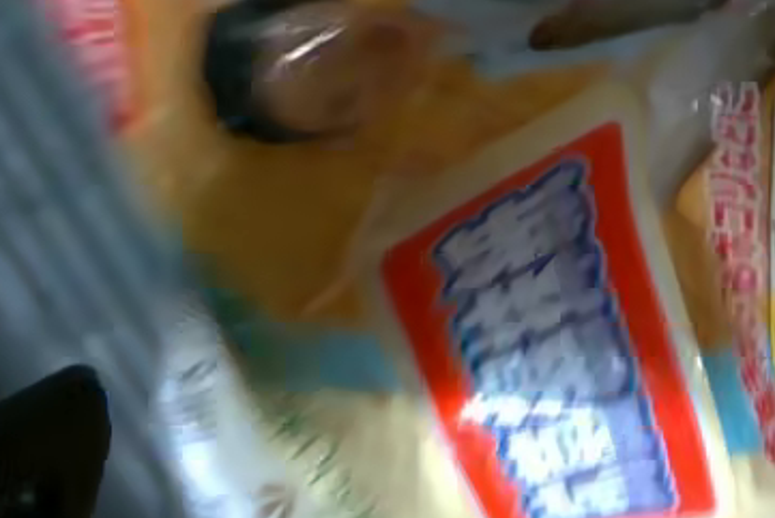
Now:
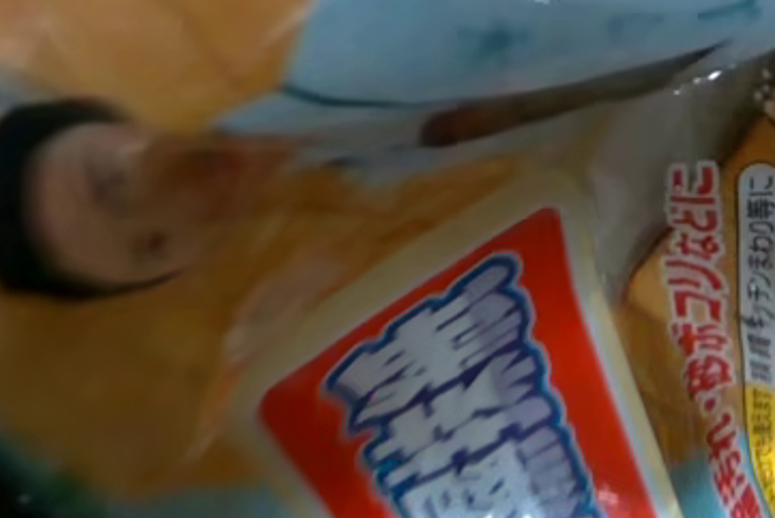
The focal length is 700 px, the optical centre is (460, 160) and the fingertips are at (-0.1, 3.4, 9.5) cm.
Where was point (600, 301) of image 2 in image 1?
[650, 207]
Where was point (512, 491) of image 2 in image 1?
[569, 370]
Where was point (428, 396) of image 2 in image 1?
[506, 278]
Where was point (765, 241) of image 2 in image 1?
out of view
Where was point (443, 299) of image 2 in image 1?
[525, 192]
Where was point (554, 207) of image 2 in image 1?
[618, 120]
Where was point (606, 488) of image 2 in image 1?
[649, 374]
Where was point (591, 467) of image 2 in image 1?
[637, 355]
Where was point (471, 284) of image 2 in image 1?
[548, 182]
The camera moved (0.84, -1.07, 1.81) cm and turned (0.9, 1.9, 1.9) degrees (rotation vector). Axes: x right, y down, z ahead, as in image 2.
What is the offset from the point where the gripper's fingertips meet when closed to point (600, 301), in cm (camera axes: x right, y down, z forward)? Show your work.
Match in image 1: (650, 207)
Lens distortion: small
Corrected for the turn = (650, 207) rotated by (-0.9, -1.9, -1.9) degrees = (627, 212)
Shift in y = 212 - 301 = -89 px
Pixels from centre = 212 - 160 = 52 px
Depth = (focal length × move down - pixels from centre × move ahead) / shift = (700 × (-1.07) - 52 × 1.81) / (-89) = (-749 - 94.12) / (-89) = -843.12 / (-89) = 9.5 cm
Right of the camera = (x - centre x) × depth / focal length = (600 - 460) × 9.5 / 700 = 1.9 cm
Down from the camera = (y - centre y) × depth / focal length = (301 - 160) × 9.5 / 700 = 1.9 cm
From the fingertips = (right, down, depth) - fingertips = (1.9, 1.9, 9.5) - (-0.1, 3.4, 9.5) = (2.0, -1.5, 0.0) cm
Between the fingers? maybe
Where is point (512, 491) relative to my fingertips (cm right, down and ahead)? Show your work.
Match in image 1: (569, 370)
Lens distortion: small
Corrected for the turn = (569, 370) rotated by (-0.9, -1.9, -1.9) degrees = (553, 378)
Shift in y = 378 - 491 = -113 px
Pixels from centre = 378 - 160 = 218 px
Depth = (focal length × move down - pixels from centre × move ahead) / shift = (700 × (-1.07) - 218 × 1.81) / (-113) = (-749 - 394.58) / (-113) = -1143.58 / (-113) = 10.1 cm
Right of the camera = (x - centre x) × depth / focal length = (512 - 460) × 10.1 / 700 = 0.8 cm
Down from the camera = (y - centre y) × depth / focal length = (491 - 160) × 10.1 / 700 = 4.8 cm
From the fingertips = (right, down, depth) - fingertips = (0.8, 4.8, 10.1) - (-0.1, 3.4, 9.5) = (0.9, 1.4, 0.6) cm
Between the fingers? maybe
